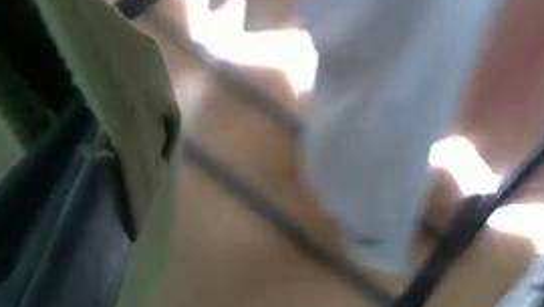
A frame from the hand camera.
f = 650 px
> Farther one, the point at (436, 47) or the point at (291, 293)? Answer in a sentence.
From the camera's viewpoint, the farther of the point at (436, 47) and the point at (291, 293) is the point at (291, 293).
> The point at (188, 237) nearer to the lens than the point at (367, 33)? Answer yes or no.
No.
> Which is at a greater distance from the camera, the point at (418, 142) or the point at (234, 200)? Answer in a sentence.
Of the point at (418, 142) and the point at (234, 200), the one with the larger depth is the point at (234, 200).
> What distance separates the point at (387, 150) from the camera? A rough figure will do. Answer in a sentence.
The picture puts the point at (387, 150) at a depth of 592 mm.
> In three-dimensional space, how far apart are the point at (234, 200) and the point at (367, 33)? A rough figure will do. Answer in a sentence.
The vector from the point at (234, 200) to the point at (367, 33) has a length of 670 mm.
